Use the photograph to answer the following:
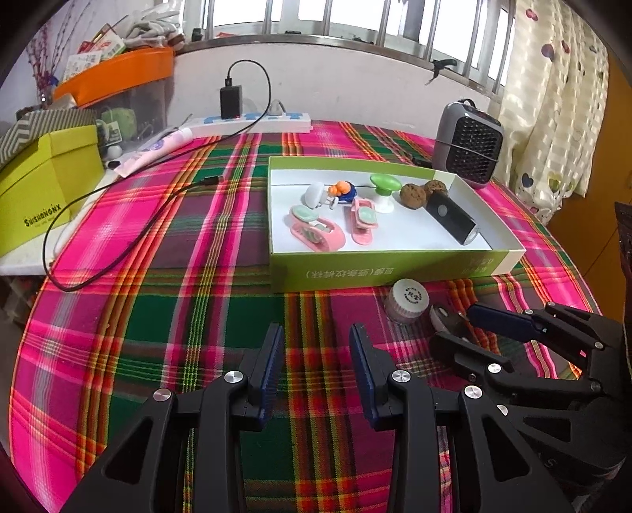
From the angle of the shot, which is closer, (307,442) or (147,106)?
(307,442)

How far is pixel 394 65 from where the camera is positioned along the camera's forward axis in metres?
0.428

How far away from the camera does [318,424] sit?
108 millimetres

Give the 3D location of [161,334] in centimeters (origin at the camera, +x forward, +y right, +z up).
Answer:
(13.0, -9.9, -4.2)

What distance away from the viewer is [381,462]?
94mm

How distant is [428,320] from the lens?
0.516ft

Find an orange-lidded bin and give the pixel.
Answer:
(119, 75)

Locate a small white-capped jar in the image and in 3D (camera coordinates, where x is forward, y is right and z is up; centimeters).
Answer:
(407, 300), at (14.6, 5.8, -2.0)

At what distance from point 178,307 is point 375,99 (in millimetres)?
630

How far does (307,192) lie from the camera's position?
8.59 inches

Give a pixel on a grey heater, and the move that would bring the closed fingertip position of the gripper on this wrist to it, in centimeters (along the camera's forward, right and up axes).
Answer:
(468, 144), offset (14.7, 22.9, 22.0)

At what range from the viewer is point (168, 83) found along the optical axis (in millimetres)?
386

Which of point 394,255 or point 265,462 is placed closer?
point 265,462

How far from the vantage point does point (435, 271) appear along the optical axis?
168 mm

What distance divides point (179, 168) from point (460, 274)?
1.160ft

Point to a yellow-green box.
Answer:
(44,190)

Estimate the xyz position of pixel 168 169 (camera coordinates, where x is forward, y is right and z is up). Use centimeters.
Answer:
(27.5, -20.6, 13.8)

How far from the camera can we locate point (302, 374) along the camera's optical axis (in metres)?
0.126

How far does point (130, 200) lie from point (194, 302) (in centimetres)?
18.9

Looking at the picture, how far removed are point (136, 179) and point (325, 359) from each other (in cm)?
33.5

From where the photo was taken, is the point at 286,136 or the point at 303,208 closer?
the point at 303,208

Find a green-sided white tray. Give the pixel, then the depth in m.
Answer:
(395, 272), 0.161 m

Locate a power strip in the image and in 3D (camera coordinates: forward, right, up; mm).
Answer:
(287,124), at (384, -51, 261)
